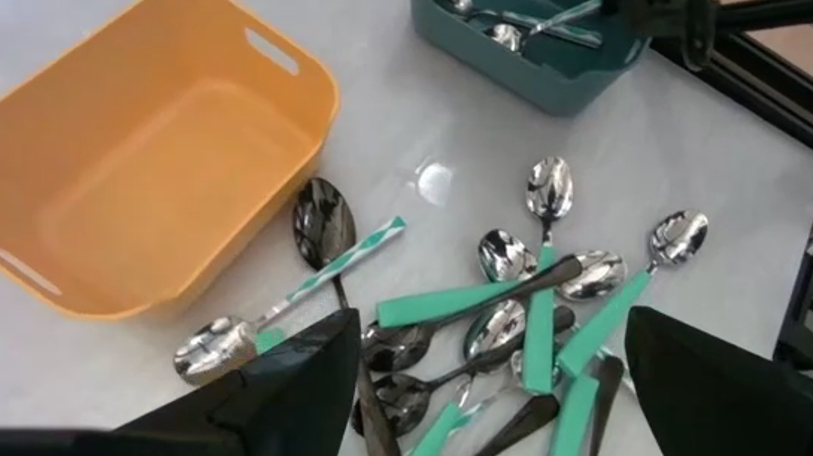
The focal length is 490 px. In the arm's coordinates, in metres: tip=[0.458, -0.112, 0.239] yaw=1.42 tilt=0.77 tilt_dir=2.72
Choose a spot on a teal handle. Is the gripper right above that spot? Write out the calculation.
Teal handle: pixel (585, 342)
Going straight down, the gripper lands at: (373, 404)
Error right in the image ≈ 0.144 m
Error up in the image ≈ 0.042 m
Image right, in the arm's axes = (cos(yaw), sin(yaw)) = (cos(1.42), sin(1.42)) = (0.150, 0.989)
Image up, in the arm's axes = (-sin(yaw), cos(yaw)) = (-0.989, 0.150)
Move = error right × image right + error up × image up = 0.144 × (0.150, 0.989) + 0.042 × (-0.989, 0.150) = (-0.020, 0.149) m
Goal = tip + move = (0.458, -0.112) + (-0.020, 0.149) = (0.438, 0.037) m
Distance to move = √((-0.020)² + 0.149²) = 0.150 m
Lined up (within 0.02 m)? 0.150 ≥ 0.02, so no
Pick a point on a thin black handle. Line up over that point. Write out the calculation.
Thin black handle: pixel (539, 410)
Going straight down, the gripper lands at: (373, 404)
Error right in the image ≈ 0.114 m
Error up in the image ≈ -0.003 m
Image right, in the arm's axes = (cos(yaw), sin(yaw)) = (cos(1.42), sin(1.42)) = (0.150, 0.989)
Image up, in the arm's axes = (-sin(yaw), cos(yaw)) = (-0.989, 0.150)
Move = error right × image right + error up × image up = 0.114 × (0.150, 0.989) + (-0.003) × (-0.989, 0.150) = (0.020, 0.112) m
Goal = tip + move = (0.458, -0.112) + (0.020, 0.112) = (0.478, 0.000) m
Distance to move = √(0.020² + 0.112²) = 0.114 m
Lined up before the move (within 0.02 m)? 0.114 ≥ 0.02, so no
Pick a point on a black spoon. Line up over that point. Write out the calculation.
Black spoon: pixel (324, 222)
Going straight down, the gripper lands at: (373, 404)
Error right in the image ≈ -0.042 m
Error up in the image ≈ 0.120 m
Image right, in the arm's axes = (cos(yaw), sin(yaw)) = (cos(1.42), sin(1.42)) = (0.150, 0.989)
Image up, in the arm's axes = (-sin(yaw), cos(yaw)) = (-0.989, 0.150)
Move = error right × image right + error up × image up = -0.042 × (0.150, 0.989) + 0.120 × (-0.989, 0.150) = (-0.125, -0.024) m
Goal = tip + move = (0.458, -0.112) + (-0.125, -0.024) = (0.333, -0.136) m
Distance to move = √((-0.125)² + (-0.024)²) = 0.127 m
Lined up before the move (within 0.02 m)? 0.127 ≥ 0.02, so no
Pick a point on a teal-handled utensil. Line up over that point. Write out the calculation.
Teal-handled utensil: pixel (675, 239)
Going straight down, the gripper lands at: (373, 404)
Error right in the image ≈ 0.238 m
Error up in the image ≈ 0.131 m
Image right, in the arm's axes = (cos(yaw), sin(yaw)) = (cos(1.42), sin(1.42)) = (0.150, 0.989)
Image up, in the arm's axes = (-sin(yaw), cos(yaw)) = (-0.989, 0.150)
Move = error right × image right + error up × image up = 0.238 × (0.150, 0.989) + 0.131 × (-0.989, 0.150) = (-0.094, 0.255) m
Goal = tip + move = (0.458, -0.112) + (-0.094, 0.255) = (0.364, 0.143) m
Distance to move = √((-0.094)² + 0.255²) = 0.272 m
Lined up before the move (within 0.02 m)? 0.272 ≥ 0.02, so no
